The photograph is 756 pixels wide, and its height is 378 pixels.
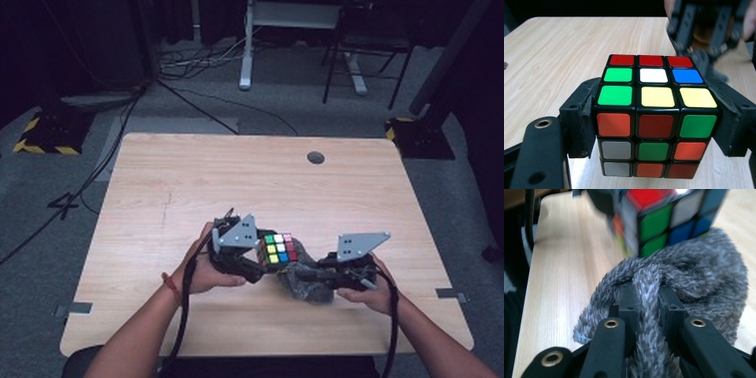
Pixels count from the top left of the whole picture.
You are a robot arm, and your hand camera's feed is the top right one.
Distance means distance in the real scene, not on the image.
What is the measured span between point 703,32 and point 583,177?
22.1 cm

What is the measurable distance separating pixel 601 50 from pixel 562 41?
0.121 metres

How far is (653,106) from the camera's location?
0.077m

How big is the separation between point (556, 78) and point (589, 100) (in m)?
0.286

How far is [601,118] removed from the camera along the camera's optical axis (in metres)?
0.081

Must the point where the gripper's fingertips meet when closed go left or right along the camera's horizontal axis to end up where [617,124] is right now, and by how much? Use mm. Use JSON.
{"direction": "left", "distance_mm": 23}

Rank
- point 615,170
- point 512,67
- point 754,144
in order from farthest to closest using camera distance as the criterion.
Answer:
point 512,67 → point 615,170 → point 754,144

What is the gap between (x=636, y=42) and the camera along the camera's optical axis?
1.284 ft

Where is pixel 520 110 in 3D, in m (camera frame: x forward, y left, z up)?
(0.292, 0.181, -0.027)

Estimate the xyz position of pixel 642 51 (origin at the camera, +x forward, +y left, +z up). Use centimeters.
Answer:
(36.5, -2.7, 9.2)

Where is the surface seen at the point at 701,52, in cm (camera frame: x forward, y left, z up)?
(15.6, -6.7, 3.9)

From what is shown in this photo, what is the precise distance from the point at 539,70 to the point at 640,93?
0.340 m

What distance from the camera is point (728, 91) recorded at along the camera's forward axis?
0.078 m

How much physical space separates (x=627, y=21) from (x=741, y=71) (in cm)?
31.9

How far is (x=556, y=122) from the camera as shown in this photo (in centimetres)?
7.2

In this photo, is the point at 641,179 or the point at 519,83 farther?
the point at 519,83

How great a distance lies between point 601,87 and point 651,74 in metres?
0.028

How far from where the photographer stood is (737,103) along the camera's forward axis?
0.068 meters

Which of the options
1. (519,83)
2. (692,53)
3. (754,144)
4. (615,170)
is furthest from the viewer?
(519,83)

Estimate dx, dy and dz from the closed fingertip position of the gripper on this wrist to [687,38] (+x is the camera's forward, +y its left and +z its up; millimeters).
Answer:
(51, -39, 57)

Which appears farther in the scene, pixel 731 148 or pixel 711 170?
pixel 711 170

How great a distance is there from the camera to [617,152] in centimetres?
9.3

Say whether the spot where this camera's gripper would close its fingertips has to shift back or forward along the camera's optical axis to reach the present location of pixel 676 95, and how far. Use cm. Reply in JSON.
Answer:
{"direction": "back", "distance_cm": 2.9}

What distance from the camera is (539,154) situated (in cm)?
5.7

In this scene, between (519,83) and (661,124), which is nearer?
(661,124)

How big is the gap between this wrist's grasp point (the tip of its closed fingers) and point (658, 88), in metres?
0.025

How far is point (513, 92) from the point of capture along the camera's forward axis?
1.064ft
